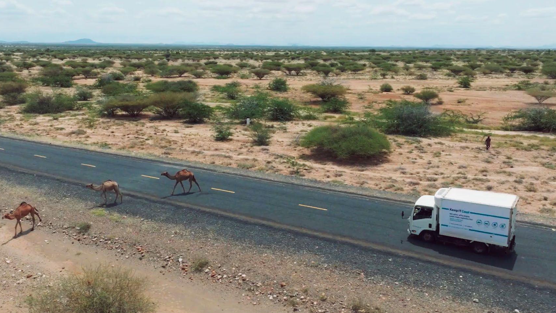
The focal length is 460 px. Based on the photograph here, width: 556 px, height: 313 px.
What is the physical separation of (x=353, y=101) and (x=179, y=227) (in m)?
42.4

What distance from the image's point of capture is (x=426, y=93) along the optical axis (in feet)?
175

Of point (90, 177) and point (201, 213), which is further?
point (90, 177)

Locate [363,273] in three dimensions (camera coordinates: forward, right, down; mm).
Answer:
(13166, 2453, 3379)

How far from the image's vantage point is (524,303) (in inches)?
463

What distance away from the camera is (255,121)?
42500 mm

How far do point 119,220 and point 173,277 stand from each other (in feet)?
15.7

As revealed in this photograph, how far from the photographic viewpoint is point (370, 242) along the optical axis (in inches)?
605

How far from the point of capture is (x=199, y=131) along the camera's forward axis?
39.0 metres

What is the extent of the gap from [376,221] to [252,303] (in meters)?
7.11

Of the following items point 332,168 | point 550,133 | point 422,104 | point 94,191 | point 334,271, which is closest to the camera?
point 334,271

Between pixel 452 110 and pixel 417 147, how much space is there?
748 inches

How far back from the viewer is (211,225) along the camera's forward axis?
16.6 meters

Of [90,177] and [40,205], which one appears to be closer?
[40,205]

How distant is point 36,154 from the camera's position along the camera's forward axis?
28.0 meters

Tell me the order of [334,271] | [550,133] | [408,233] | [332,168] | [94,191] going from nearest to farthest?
[334,271]
[408,233]
[94,191]
[332,168]
[550,133]

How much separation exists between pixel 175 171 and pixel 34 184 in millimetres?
6819

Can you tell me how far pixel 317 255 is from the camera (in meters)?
14.3

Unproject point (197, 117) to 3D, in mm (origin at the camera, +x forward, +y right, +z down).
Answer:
(43757, -7781, -3740)

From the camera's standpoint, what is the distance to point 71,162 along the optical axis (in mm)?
26087

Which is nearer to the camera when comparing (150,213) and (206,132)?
(150,213)

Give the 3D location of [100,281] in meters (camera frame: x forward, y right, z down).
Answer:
(10.81, -4.28, 3.01)

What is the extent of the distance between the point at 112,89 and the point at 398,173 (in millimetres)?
43523
